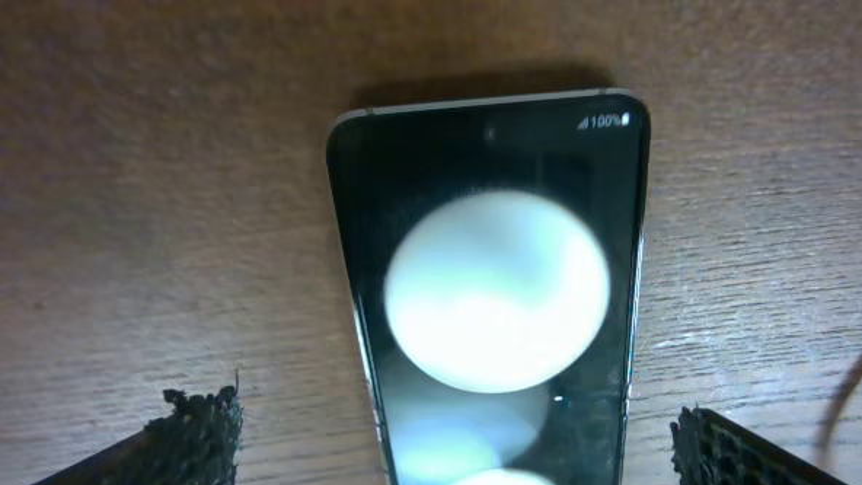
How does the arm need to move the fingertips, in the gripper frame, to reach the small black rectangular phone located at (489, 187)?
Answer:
0.6 cm right; 4.0 cm up; 3.5 cm forward.
